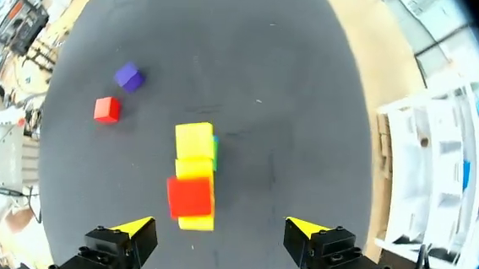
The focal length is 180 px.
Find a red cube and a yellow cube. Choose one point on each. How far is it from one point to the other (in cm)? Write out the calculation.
Red cube: pixel (190, 195), depth: about 14.0 cm
Yellow cube: pixel (193, 136), depth: about 15.1 cm
Offset in the image plane: about 4.9 cm
Depth offset = 15.1 - 14.0 = 1.1 cm
Distance = sqrt(offset in the image plane^2 + depth offset^2) = sqrt(4.9^2 + 1.1^2) = 5.0 cm
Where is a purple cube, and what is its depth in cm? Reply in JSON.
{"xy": [128, 77], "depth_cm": 20.9}
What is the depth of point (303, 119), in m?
0.250
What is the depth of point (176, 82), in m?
0.242
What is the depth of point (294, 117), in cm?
24.9
